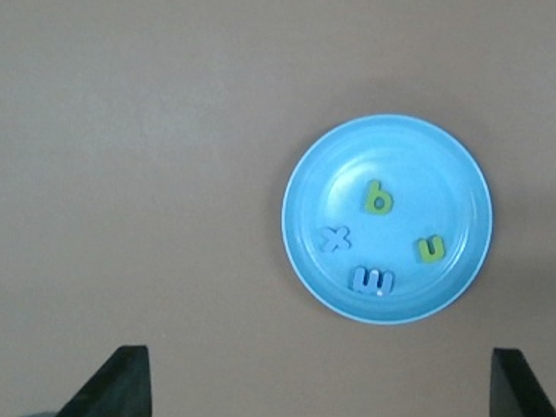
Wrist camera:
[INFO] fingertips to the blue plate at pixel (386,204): 40.3 cm.
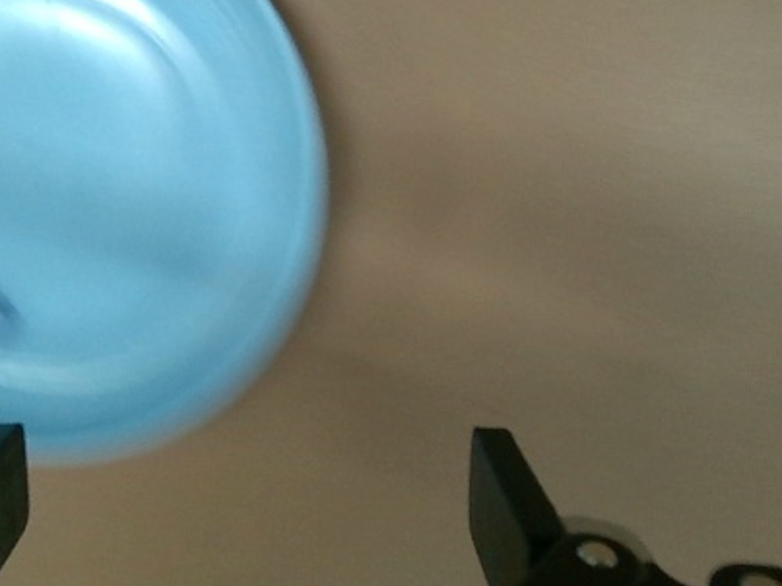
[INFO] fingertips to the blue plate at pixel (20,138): 15.3 cm.
